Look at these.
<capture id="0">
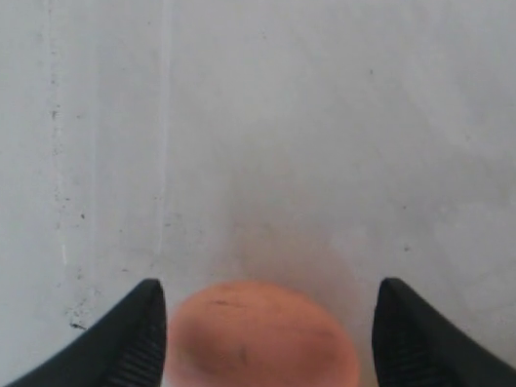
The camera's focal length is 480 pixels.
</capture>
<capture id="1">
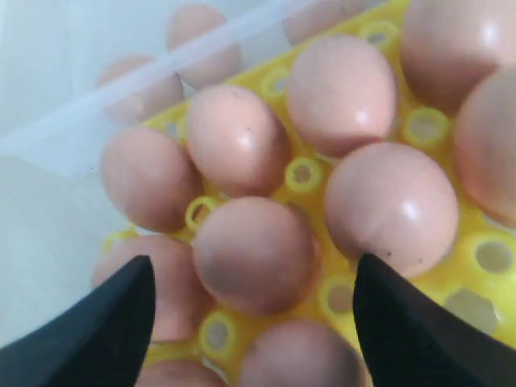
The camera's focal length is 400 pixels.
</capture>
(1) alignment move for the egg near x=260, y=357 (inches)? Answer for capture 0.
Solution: 0.1 in to the left; 0.5 in down
